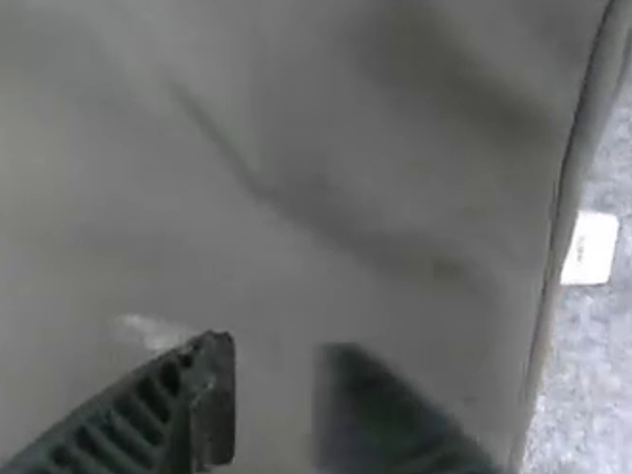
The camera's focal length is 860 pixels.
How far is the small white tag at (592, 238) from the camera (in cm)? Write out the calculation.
Actual size ≈ 1.9 cm
Edges: (583, 286), (598, 213)
Apparent size = √((598 − 583)² + (286 − 213)²) = 75 px
Depth = focal length × actual size / apparent size = 860 × 1.9 / 75 = 21.8 cm
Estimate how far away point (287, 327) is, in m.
0.186
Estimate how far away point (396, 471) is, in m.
0.101
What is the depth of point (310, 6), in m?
0.165
